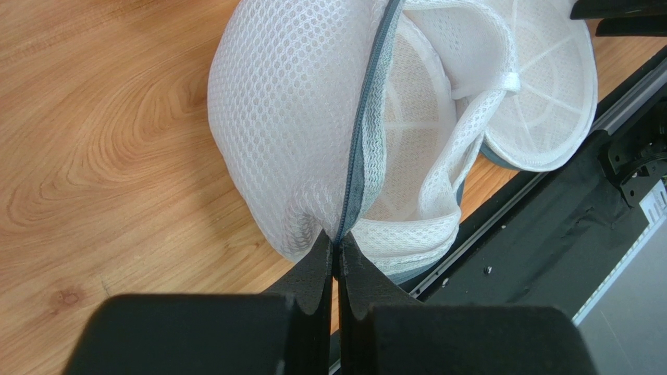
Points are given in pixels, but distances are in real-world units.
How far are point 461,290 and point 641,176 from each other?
24.0 cm

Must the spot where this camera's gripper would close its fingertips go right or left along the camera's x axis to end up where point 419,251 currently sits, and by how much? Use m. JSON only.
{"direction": "right", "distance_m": 0.038}

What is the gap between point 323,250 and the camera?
0.111 metres

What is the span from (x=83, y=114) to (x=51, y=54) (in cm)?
3.3

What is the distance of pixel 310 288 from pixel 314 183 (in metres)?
0.059

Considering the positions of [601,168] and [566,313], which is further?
[601,168]

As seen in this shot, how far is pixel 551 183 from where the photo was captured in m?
0.302

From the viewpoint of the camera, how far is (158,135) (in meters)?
0.190

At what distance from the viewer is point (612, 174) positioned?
323 millimetres

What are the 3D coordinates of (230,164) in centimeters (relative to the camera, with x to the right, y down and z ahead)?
(-5.2, -1.2, 16.3)

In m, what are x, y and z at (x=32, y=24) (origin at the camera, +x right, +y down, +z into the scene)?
(-0.155, -0.084, 0.170)

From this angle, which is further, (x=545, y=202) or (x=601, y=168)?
(x=601, y=168)

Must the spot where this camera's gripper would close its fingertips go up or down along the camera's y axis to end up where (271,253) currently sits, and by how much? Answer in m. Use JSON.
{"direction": "down", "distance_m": 0.021}

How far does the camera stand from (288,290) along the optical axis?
0.266 feet

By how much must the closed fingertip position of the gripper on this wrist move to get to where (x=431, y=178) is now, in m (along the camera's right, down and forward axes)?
(0.046, -0.025, 0.016)

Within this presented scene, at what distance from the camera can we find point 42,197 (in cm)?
17.1

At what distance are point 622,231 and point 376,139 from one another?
337 millimetres

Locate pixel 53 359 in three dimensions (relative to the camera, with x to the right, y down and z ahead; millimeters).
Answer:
(-147, 87, 173)

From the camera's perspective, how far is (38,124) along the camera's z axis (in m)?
0.171

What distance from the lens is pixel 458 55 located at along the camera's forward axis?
8.04 inches

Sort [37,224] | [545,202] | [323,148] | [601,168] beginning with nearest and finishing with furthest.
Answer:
1. [323,148]
2. [37,224]
3. [545,202]
4. [601,168]

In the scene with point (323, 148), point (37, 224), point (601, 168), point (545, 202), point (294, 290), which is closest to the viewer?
point (294, 290)

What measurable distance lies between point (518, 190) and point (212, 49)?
262 millimetres

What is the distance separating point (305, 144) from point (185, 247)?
0.347 ft

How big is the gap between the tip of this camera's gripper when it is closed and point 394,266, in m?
0.031

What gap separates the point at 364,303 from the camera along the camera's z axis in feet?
0.233

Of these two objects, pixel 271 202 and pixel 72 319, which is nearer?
pixel 271 202
